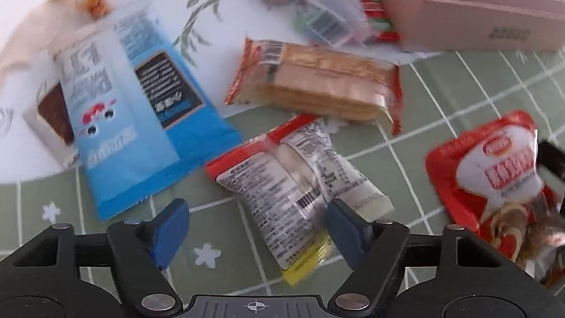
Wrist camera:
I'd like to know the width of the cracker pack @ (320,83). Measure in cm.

Around 4.2 cm, I'd say.

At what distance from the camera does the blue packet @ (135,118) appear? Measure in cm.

Approximately 18.6 cm.

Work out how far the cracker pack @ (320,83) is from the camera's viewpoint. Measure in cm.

Looks like 18.4 cm.

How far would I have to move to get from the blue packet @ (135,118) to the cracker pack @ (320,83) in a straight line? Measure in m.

They're about 0.110 m apart.

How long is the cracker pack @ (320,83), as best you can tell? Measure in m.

Somewhere around 0.104 m.

